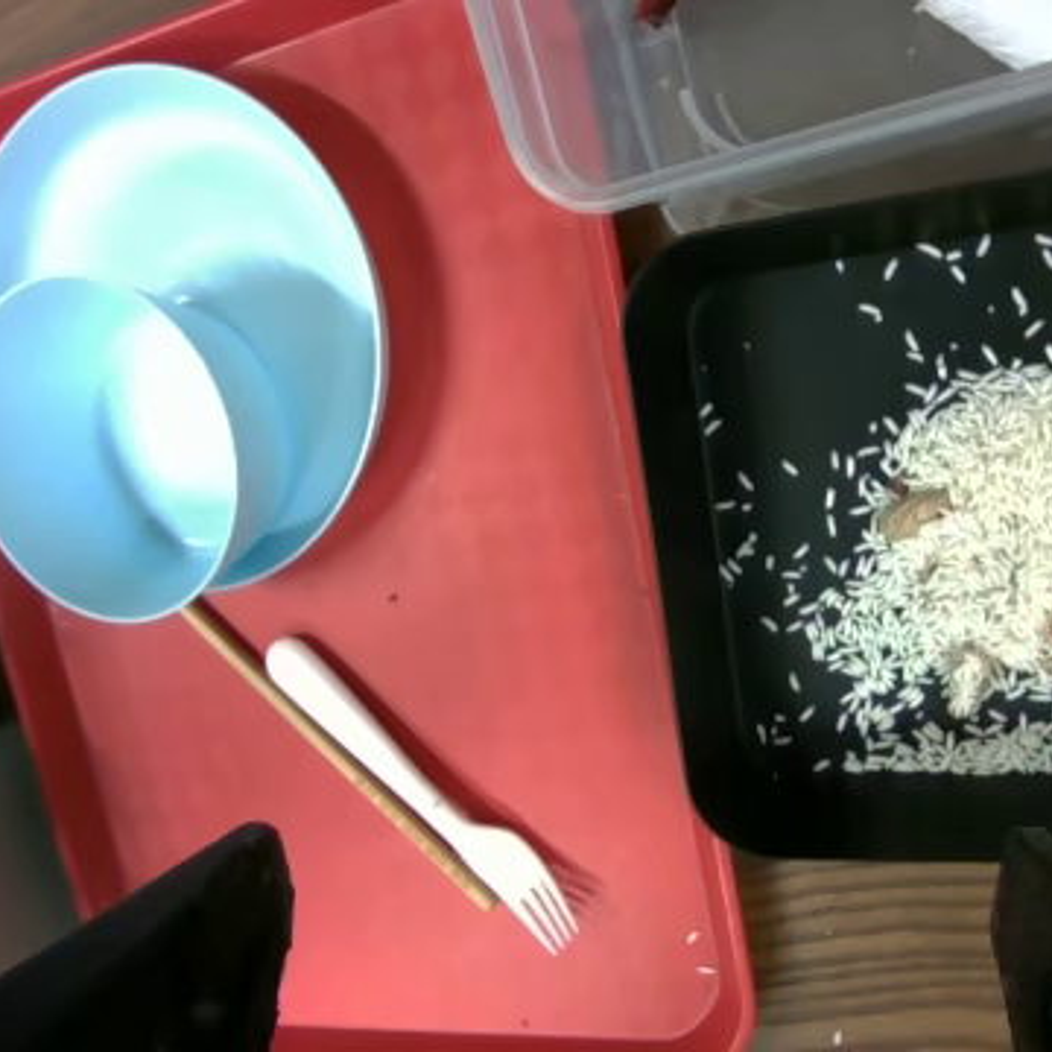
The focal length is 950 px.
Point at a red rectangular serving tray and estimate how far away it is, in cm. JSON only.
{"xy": [469, 588], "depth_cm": 34.2}
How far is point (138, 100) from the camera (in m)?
0.324
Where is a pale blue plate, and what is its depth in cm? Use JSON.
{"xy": [159, 191], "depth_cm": 34.2}
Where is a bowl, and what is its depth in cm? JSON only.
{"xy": [127, 451], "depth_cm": 37.0}
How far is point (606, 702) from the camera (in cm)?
33.5
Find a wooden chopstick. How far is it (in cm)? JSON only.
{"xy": [308, 729], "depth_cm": 36.7}
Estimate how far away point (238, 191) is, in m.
0.332
